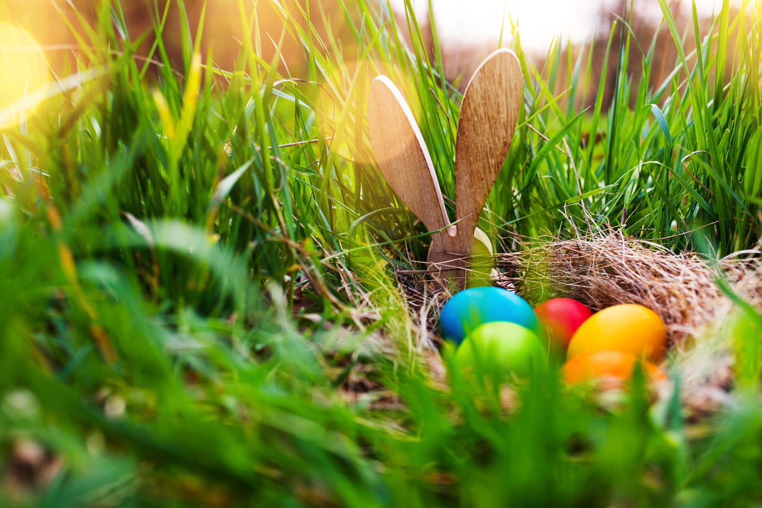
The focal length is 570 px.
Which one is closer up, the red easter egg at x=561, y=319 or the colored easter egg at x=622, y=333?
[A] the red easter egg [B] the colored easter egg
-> B
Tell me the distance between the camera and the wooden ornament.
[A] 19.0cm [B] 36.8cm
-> B
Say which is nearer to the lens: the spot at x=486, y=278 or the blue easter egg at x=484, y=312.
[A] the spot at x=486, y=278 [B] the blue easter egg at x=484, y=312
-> B
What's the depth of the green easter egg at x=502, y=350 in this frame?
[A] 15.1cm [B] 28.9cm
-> B
